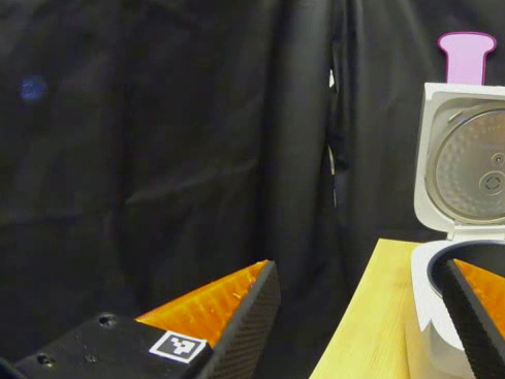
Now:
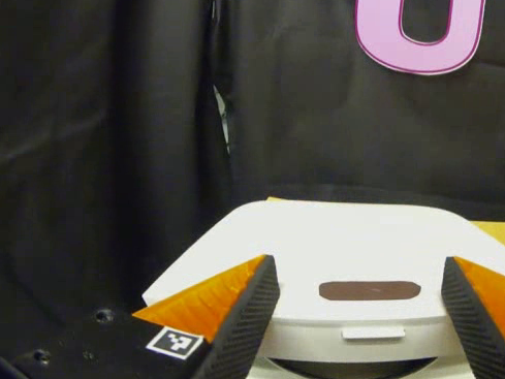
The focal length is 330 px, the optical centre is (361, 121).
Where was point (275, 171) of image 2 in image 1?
[382, 219]
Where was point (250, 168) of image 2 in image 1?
[362, 216]
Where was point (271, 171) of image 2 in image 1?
[379, 219]
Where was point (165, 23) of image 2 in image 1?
[299, 89]
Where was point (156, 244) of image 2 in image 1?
hidden
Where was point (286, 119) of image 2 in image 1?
[393, 174]
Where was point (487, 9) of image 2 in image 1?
out of view
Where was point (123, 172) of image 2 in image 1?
[257, 214]
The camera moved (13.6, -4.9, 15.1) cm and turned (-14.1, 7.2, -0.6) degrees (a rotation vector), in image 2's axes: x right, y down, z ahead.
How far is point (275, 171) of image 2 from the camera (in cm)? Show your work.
In image 1: (382, 219)
Lens distortion: too large to triangulate
Depth ≈ 75.2 cm
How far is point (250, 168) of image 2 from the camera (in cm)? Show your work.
In image 1: (362, 216)
Lens distortion: too large to triangulate
Depth ≈ 75.5 cm
